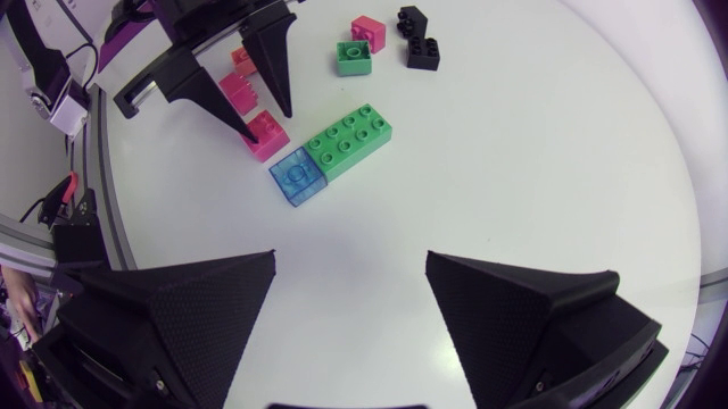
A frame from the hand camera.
Q1. I'm curious how wide the translucent blue brick seen at x=297, y=174 is. Give it in centimetres. Reply in plain English.
A1. The physical width of the translucent blue brick seen at x=297, y=174 comes out to 3.0 cm.

Q2. In this picture, how far from the camera is the large green brick seen at x=355, y=136? Give it in centimetres. Reply in plain English.
A2. The scene depth at the large green brick seen at x=355, y=136 is 19.3 cm.

Q3. need distance the large green brick seen at x=355, y=136 to the translucent blue brick seen at x=297, y=174
Give it in centimetres. Reply in plain English.
A3. The distance of the large green brick seen at x=355, y=136 from the translucent blue brick seen at x=297, y=174 is about 5.2 cm.

Q4. What is the real-world size of the large green brick seen at x=355, y=136 at its longest? Give it in centimetres. Reply in plain English.
A4. A ruler laid along the large green brick seen at x=355, y=136 would read about 6.1 cm.

